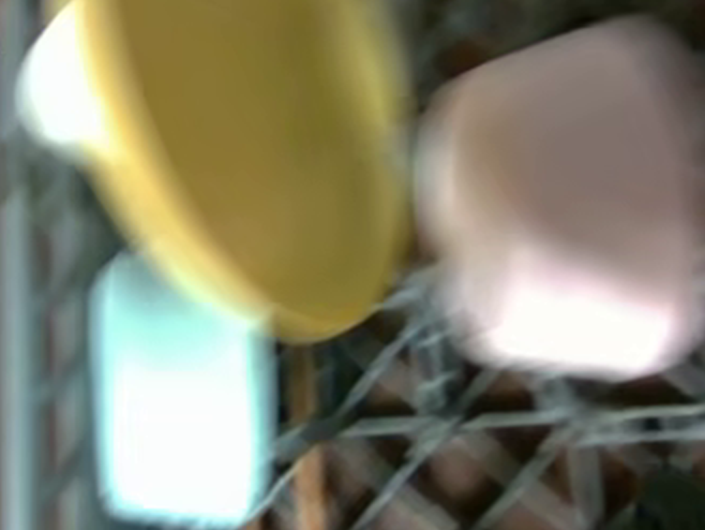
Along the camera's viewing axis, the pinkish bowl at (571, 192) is 19 cm out.
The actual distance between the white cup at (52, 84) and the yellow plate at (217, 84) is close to 10 cm.
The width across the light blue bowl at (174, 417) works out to 6 cm.
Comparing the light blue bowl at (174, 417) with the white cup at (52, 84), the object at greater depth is the white cup.
